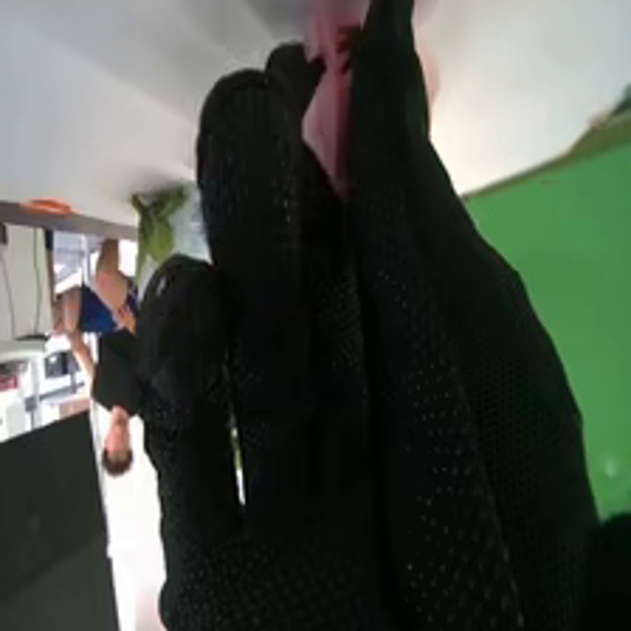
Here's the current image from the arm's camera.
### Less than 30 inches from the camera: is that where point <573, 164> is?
Yes.

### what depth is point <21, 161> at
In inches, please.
5.2 inches.

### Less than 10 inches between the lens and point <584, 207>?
No.

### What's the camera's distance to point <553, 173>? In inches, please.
15.2 inches.

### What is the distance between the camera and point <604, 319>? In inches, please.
15.4 inches.

